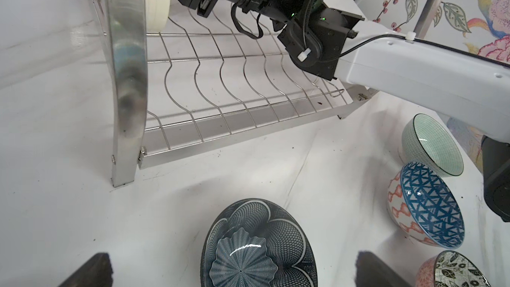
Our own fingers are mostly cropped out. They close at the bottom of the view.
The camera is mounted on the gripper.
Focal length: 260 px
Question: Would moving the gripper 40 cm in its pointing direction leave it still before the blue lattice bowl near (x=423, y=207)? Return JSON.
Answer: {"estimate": false}

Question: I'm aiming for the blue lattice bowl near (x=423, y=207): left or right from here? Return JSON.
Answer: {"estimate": "right"}

